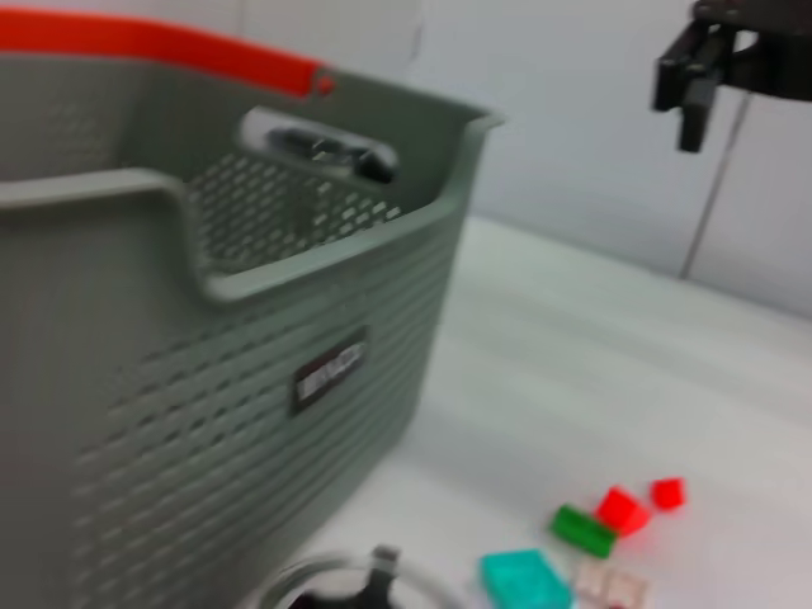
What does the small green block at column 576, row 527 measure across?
Somewhere near 1.7 centimetres.

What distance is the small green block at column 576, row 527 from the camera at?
39.0 centimetres.

